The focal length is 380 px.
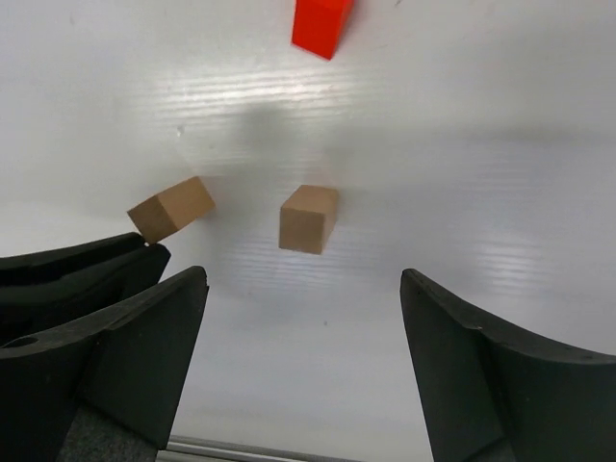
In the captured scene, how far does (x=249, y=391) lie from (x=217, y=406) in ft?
0.130

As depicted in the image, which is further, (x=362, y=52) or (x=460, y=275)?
(x=460, y=275)

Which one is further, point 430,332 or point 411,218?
point 411,218

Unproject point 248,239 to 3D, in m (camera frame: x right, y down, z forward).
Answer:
(-0.047, 0.008, 0.265)

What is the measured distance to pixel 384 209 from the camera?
0.783 feet

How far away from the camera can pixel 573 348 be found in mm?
75

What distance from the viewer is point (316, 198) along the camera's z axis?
21.7 centimetres

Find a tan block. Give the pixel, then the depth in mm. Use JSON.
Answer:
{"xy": [308, 219], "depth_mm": 198}

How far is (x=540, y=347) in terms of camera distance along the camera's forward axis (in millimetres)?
73

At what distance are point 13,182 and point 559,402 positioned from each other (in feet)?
1.179

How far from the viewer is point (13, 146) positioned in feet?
0.901

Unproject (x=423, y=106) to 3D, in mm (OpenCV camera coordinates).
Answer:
(60, -69, 214)

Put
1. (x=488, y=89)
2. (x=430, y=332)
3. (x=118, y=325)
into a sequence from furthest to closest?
1. (x=488, y=89)
2. (x=430, y=332)
3. (x=118, y=325)

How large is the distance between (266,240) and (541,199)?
0.569 feet

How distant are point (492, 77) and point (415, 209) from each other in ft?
0.275

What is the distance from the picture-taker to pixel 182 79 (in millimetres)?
235

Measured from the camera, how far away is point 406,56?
206 millimetres

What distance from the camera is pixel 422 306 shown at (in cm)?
11.9

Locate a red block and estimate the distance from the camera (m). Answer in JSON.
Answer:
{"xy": [322, 24], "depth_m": 0.195}
